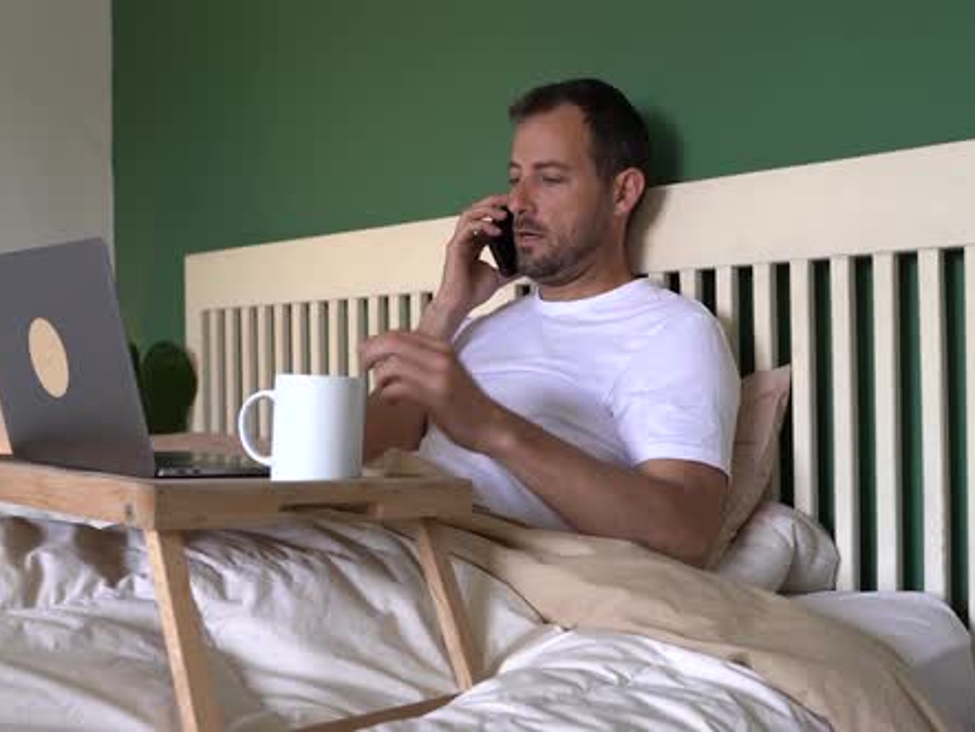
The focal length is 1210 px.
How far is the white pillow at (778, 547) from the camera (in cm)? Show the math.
Endpoints: (728, 549), (835, 586)
Physical size ≈ 14.1 cm
Size in the image = √((835 - 728)² + (586 - 549)²) = 113 px
Depth = focal length × physical size / size in the image = 1210 × 14.1 / 113 = 151.0 cm
